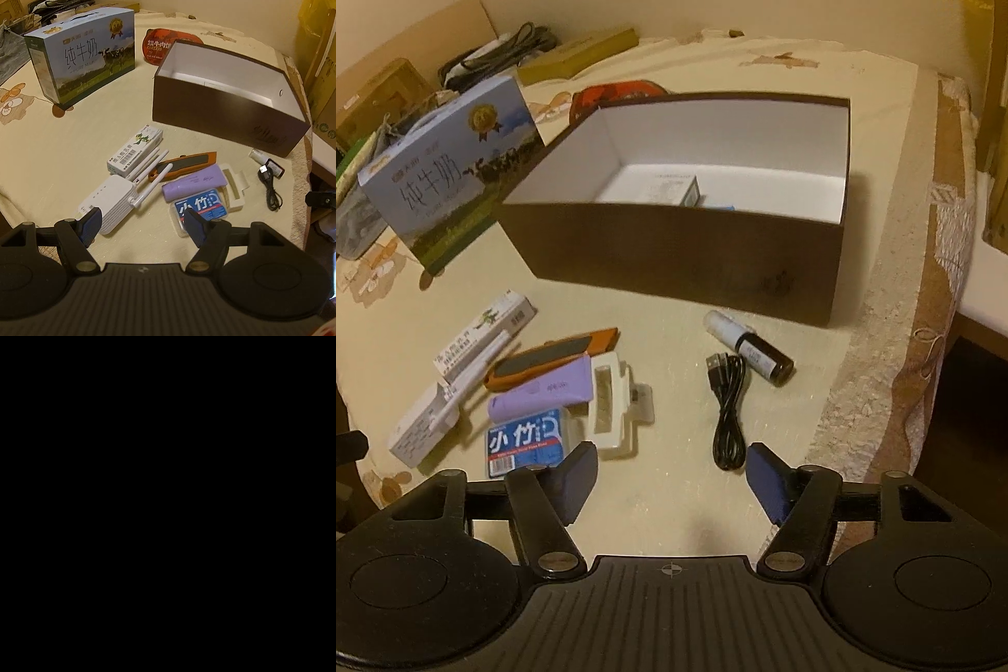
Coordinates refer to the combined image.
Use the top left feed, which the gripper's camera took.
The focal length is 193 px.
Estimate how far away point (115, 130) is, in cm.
41.0
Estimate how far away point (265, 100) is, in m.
0.49
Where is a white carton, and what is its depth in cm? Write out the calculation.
Location: (136, 153)
Opposite edges: (126, 142), (143, 159)
Apparent size = sqrt((143 - 126)^2 + (159 - 142)^2) = 24 px
True size: about 4.5 cm
Depth = focal length * true size / apparent size = 193 * 4.5 / 24 = 36.2 cm
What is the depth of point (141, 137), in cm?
35.9
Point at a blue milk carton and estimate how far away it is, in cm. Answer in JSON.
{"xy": [87, 64], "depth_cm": 41.4}
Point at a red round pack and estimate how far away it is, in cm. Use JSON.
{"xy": [157, 46], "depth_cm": 53.6}
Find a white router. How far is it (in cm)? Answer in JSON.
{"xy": [110, 204], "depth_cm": 27.0}
